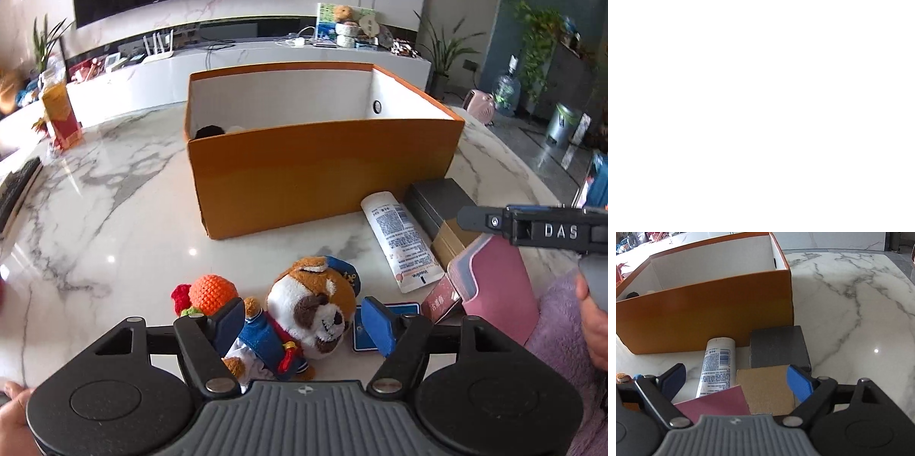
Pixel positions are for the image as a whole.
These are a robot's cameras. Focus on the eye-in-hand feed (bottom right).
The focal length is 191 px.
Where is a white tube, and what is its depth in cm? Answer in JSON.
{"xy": [718, 366], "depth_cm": 24.1}
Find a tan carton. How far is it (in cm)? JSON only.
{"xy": [767, 388], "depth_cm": 17.9}
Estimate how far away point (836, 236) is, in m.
1.40
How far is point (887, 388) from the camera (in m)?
0.18
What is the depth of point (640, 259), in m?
1.96
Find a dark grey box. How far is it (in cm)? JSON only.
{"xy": [778, 348], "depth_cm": 22.9}
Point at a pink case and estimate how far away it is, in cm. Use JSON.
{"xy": [714, 401], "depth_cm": 13.4}
